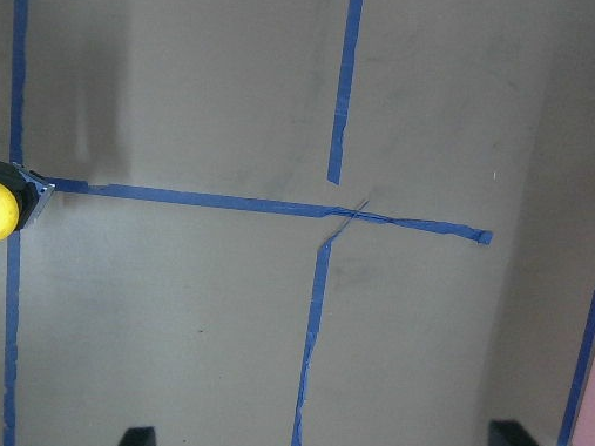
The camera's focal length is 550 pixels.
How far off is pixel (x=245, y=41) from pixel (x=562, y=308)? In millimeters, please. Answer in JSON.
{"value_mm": 337}

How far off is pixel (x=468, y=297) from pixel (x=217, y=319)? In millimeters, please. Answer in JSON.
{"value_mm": 208}

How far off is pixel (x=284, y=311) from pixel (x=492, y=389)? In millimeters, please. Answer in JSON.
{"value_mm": 194}

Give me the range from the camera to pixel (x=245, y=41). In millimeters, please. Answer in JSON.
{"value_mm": 406}

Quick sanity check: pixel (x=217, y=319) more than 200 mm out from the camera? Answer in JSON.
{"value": true}

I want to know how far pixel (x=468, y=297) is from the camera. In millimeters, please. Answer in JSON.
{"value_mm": 455}

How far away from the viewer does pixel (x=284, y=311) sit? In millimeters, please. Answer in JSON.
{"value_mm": 444}

